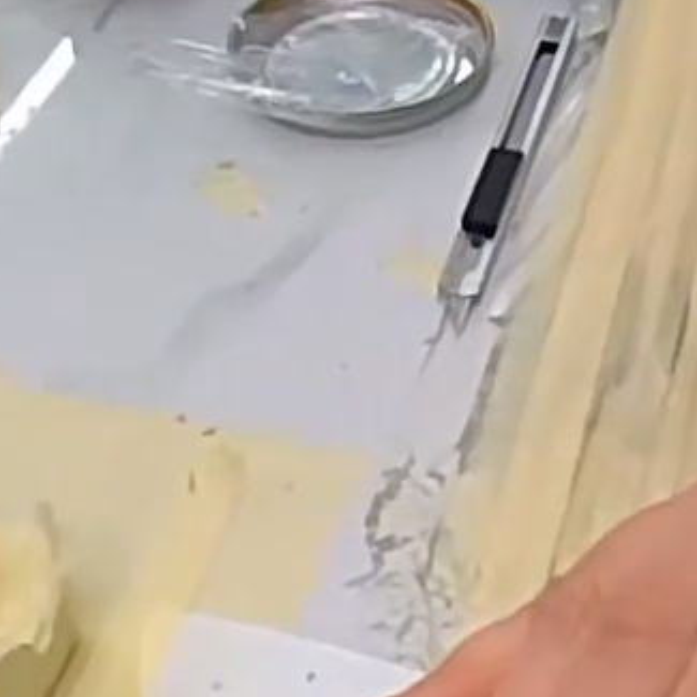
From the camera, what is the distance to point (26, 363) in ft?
1.185

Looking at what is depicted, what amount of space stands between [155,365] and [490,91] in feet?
0.459

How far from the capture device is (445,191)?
0.408m

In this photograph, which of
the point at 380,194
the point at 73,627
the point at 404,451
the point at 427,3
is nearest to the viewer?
the point at 73,627

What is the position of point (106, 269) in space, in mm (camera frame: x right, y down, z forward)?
(-64, -21, 382)

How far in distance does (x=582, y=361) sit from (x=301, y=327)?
0.070 meters

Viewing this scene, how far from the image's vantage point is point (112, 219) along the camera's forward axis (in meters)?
0.392

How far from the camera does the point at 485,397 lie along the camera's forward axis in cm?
34.5

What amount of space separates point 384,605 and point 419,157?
0.157m

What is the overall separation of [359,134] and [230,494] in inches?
5.27

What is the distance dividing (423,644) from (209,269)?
12.7 cm

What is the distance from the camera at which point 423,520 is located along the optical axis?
0.320 metres

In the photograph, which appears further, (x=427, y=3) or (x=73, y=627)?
(x=427, y=3)

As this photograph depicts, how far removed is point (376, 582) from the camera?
309 millimetres

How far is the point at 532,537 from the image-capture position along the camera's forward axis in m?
0.316

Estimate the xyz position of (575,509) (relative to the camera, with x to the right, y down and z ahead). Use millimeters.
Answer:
(49, 35, 321)

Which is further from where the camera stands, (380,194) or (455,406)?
(380,194)

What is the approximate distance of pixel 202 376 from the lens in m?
0.353

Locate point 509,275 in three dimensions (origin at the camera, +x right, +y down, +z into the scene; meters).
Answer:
(0.041, -0.019, 0.372)

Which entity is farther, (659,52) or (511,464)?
(659,52)

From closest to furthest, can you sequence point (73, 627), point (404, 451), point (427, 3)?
point (73, 627)
point (404, 451)
point (427, 3)

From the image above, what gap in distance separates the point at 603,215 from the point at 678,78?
0.068 meters

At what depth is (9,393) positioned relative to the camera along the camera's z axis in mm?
353
